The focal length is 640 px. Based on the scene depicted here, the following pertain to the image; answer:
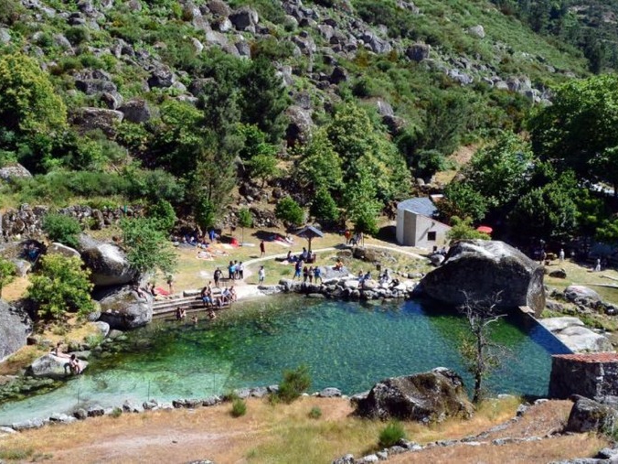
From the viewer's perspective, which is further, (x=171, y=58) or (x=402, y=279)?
(x=171, y=58)

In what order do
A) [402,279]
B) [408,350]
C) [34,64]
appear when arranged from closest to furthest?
[408,350] → [402,279] → [34,64]

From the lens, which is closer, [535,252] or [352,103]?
[535,252]

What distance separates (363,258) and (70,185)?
21.0 m

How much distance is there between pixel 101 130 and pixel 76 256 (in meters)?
21.9

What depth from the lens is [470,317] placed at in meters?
24.9

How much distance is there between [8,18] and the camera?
2600 inches

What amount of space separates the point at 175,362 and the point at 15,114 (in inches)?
1137

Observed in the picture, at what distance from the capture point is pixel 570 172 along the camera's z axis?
171ft

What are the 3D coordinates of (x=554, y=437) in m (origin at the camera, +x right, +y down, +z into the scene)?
(7.38, 6.15, 19.04)

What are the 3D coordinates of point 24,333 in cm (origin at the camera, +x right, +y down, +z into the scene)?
(-1339, 478, 3079)

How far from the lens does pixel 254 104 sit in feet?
187

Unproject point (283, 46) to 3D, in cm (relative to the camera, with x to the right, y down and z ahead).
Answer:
(-310, -2301, 7987)

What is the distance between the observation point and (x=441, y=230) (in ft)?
161

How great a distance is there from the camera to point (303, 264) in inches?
1706

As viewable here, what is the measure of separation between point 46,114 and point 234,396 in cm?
3339

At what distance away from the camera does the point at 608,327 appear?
117ft

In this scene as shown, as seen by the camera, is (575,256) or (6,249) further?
(575,256)

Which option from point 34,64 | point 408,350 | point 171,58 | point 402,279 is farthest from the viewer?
point 171,58

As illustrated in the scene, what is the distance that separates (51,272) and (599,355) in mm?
25823

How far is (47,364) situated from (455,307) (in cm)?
2241

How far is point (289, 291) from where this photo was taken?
3967cm

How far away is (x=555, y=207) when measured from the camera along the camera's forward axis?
4865cm
